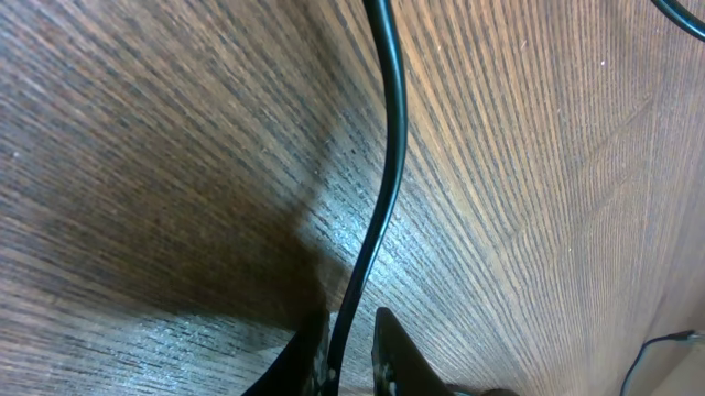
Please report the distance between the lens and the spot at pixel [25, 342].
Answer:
The spot at pixel [25, 342] sits about 61 millimeters away.
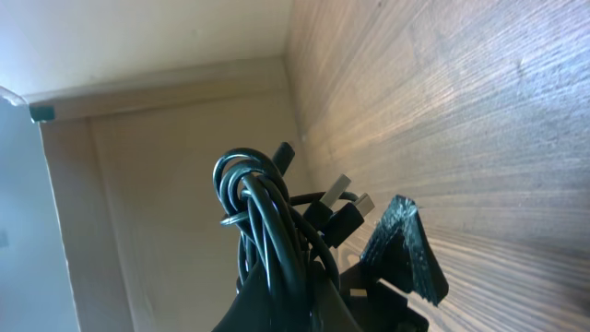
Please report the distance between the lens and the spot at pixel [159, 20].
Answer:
The spot at pixel [159, 20] sits about 653 millimeters away.
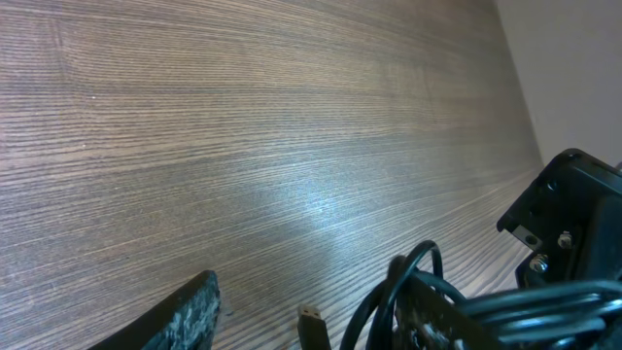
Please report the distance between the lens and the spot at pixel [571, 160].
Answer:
The spot at pixel [571, 160] sits about 156 millimeters away.
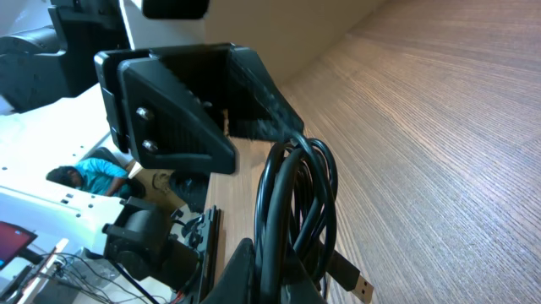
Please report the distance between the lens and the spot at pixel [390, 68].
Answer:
The spot at pixel [390, 68] sits about 499 millimeters away.
